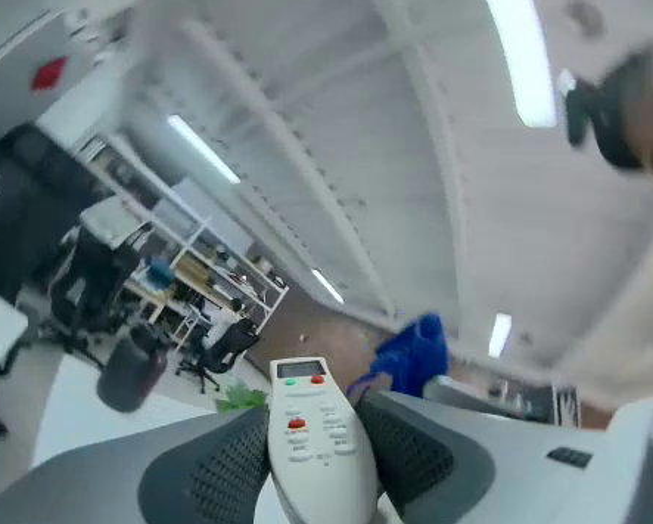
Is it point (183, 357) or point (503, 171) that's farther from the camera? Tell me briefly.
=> Between point (183, 357) and point (503, 171), the more distant from the lens is point (183, 357).
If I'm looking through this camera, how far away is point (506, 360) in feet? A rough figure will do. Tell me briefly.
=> From the viewpoint of this photo, point (506, 360) is 10 ft away.
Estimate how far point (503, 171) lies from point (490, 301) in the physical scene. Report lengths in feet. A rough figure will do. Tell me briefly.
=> From point (490, 301) to point (503, 171) it is 6 ft.
